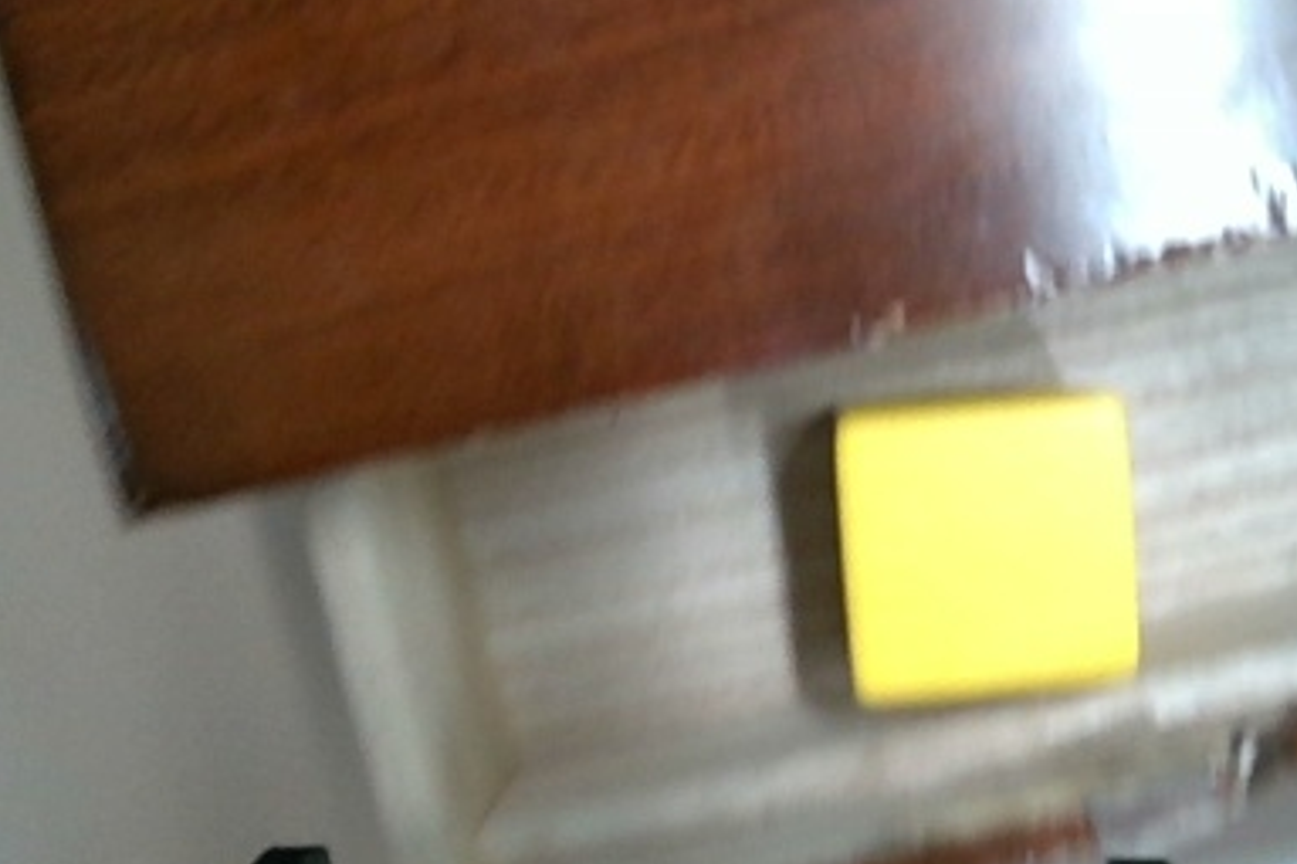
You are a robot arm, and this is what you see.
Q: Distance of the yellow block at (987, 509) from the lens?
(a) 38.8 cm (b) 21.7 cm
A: b
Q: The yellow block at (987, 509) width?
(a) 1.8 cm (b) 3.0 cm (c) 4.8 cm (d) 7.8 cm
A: c
